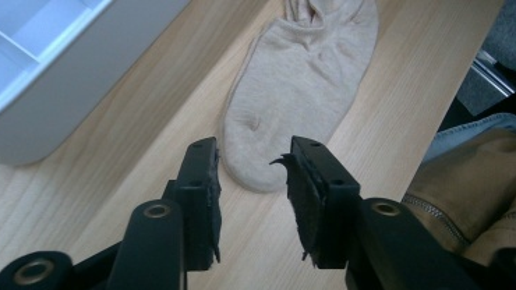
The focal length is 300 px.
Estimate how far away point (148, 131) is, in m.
0.205
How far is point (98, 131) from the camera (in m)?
0.198
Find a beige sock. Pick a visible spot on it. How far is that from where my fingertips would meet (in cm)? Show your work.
Where the fingertips would meet: pixel (246, 154), depth ≈ 10.8 cm
Beige sock: pixel (294, 87), depth ≈ 23.2 cm
Forward = object depth - fingertip depth = 23.2 - 10.8 = 12.4 cm
Right of the fingertips ≈ 4.3 cm
Down from the fingertips ≈ -5.7 cm
Distance = sqrt(forward^2 + right^2 + down^2) = sqrt(12.4^2 + 4.3^2 + (-5.7)^2) = 14.3 cm
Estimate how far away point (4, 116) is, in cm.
12.1
